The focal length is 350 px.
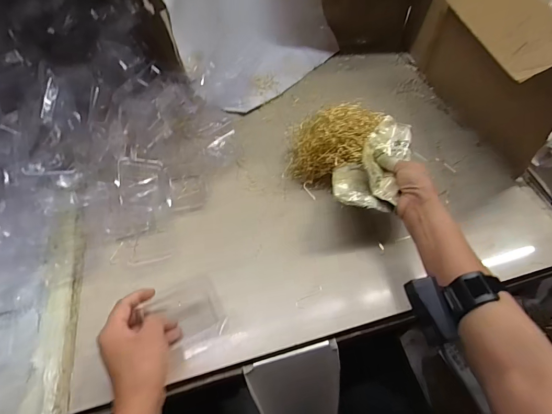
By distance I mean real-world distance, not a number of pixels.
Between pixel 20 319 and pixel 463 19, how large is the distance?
31.49 inches

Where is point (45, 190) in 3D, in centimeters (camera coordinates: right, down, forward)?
(-33.7, -2.5, 55.3)

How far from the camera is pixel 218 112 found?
698mm

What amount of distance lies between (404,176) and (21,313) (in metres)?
0.521

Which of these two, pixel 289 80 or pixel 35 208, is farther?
pixel 289 80

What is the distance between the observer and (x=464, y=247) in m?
0.402

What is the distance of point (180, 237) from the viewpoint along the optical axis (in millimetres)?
531

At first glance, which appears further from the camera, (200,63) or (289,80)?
(289,80)

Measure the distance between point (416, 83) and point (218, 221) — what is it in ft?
2.009

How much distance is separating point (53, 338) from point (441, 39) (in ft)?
2.811

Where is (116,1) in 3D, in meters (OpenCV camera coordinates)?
(-0.271, -0.354, 0.632)

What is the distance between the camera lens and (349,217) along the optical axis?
0.540 metres

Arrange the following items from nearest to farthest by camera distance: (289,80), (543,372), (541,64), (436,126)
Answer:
(543,372) → (541,64) → (436,126) → (289,80)

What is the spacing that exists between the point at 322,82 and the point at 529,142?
1.476 feet

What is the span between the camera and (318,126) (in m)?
0.559

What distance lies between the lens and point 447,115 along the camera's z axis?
0.747 meters

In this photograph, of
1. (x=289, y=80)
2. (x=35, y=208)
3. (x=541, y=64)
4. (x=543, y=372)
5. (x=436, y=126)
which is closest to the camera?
(x=543, y=372)

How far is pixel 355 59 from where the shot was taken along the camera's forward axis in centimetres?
88.0

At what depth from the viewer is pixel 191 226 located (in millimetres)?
541

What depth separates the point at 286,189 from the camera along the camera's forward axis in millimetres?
593

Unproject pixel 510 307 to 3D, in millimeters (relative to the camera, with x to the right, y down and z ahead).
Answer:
(246, 105, 341)

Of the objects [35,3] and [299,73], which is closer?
[35,3]

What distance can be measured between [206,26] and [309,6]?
287mm
